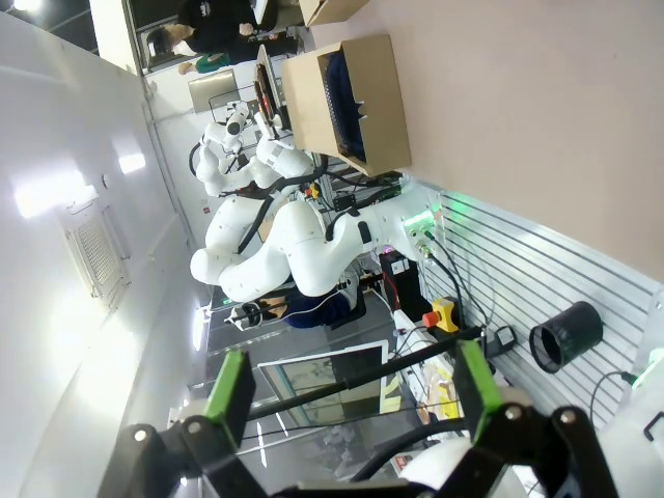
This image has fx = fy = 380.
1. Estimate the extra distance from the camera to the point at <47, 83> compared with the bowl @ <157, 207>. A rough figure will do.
not in view
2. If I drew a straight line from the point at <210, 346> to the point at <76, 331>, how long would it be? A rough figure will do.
about 2.4 metres
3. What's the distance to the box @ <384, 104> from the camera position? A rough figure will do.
about 0.6 metres
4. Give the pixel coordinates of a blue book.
no blue book in view
